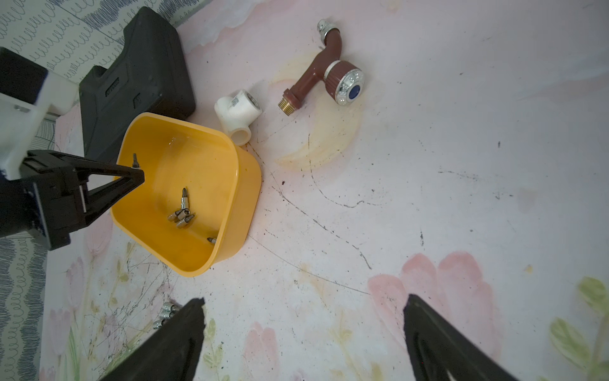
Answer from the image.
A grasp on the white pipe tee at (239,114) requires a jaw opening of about 5.8 cm.
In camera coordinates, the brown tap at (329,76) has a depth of 23.2 cm.
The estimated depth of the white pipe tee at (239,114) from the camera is 28.3 cm.
